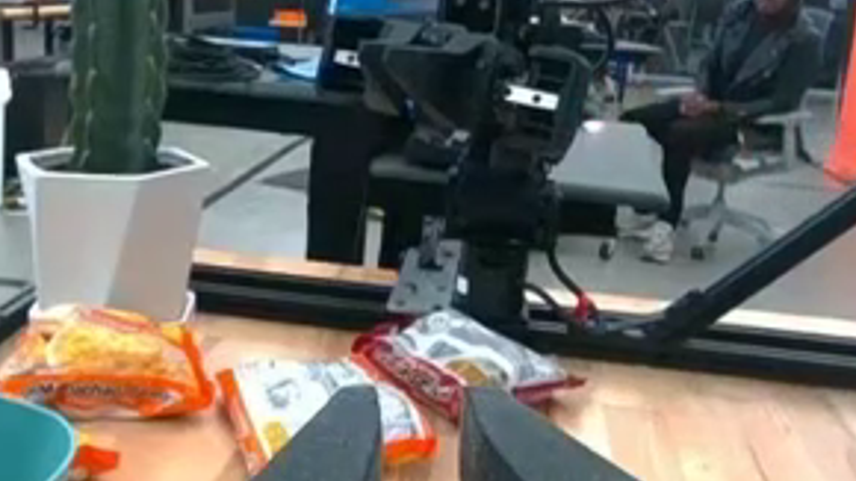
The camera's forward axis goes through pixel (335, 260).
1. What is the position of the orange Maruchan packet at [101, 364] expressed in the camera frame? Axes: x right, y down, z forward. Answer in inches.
(-5.8, 2.6, 23.6)
